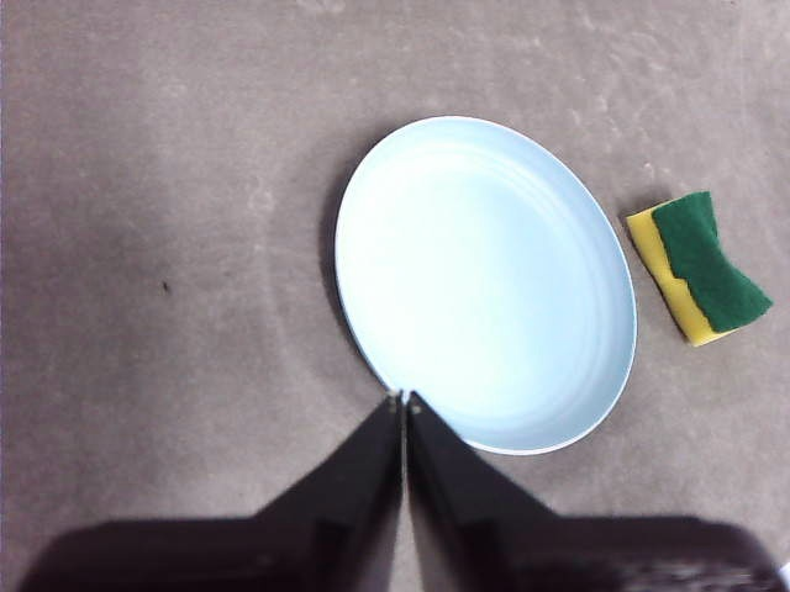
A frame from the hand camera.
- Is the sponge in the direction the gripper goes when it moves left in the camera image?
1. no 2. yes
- 1. no
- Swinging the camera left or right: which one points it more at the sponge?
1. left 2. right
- 2. right
